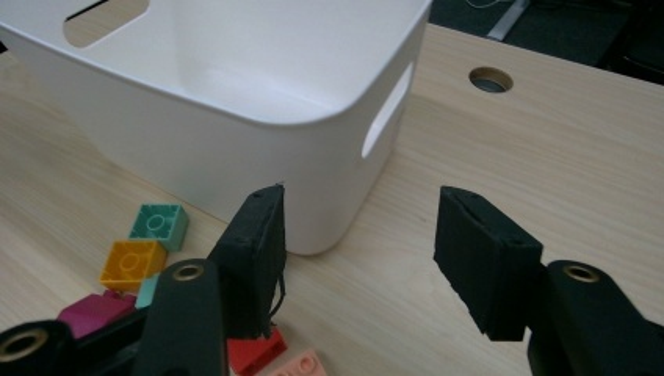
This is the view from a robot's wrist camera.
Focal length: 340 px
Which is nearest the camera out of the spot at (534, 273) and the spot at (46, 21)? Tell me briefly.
The spot at (534, 273) is closer.
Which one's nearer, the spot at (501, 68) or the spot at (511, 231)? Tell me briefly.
The spot at (511, 231) is nearer the lens.
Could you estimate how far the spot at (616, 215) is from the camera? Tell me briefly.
Maybe 0.282 metres.
